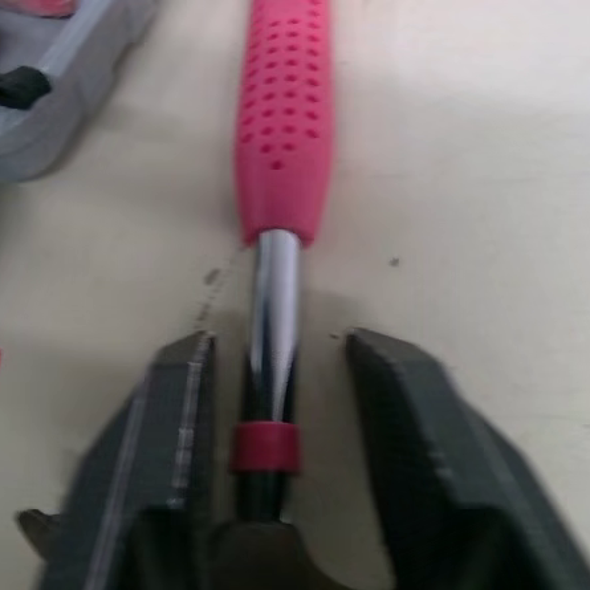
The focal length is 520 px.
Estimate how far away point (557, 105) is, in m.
0.123
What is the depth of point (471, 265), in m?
0.107
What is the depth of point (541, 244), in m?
0.108
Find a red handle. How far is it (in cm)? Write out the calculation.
Location: (284, 142)
Opposite edges: (239, 118), (330, 123)
Span in pixels = √((330 - 239)² + (123 - 118)²) = 91 px
Real span ≈ 2.0 cm
Distance from the camera = focal length × real span / span in pixels = 520 × 2.0 / 91 = 11.4 cm
